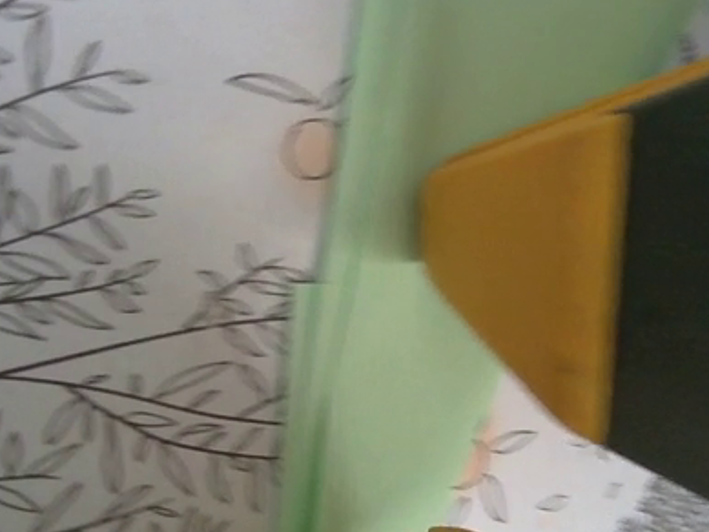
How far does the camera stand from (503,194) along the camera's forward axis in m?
0.08

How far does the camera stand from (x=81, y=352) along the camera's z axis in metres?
0.08

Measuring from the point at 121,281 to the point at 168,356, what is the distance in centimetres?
1.1

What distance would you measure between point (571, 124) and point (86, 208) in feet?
0.17

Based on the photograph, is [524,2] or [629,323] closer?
[629,323]

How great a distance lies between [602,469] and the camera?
0.14 m

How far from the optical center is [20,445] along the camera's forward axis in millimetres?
79

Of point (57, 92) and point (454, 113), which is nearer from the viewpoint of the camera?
point (57, 92)

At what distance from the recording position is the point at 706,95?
6.3 cm

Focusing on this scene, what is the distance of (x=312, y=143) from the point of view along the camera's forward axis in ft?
0.31

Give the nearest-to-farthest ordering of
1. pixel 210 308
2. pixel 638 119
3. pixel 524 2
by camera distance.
pixel 638 119, pixel 210 308, pixel 524 2

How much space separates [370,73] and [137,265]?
41mm

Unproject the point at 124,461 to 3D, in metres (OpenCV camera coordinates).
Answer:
(-0.027, 0.023, 0.086)

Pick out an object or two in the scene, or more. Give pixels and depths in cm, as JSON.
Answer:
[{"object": "floral tablecloth", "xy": [46, 226], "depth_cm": 7.9}]

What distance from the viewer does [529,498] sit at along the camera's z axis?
5.09 inches

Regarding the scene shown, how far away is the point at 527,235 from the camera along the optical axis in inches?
3.12

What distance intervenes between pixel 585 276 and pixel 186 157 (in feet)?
0.16

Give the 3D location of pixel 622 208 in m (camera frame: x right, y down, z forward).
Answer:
(0.026, -0.006, 0.069)
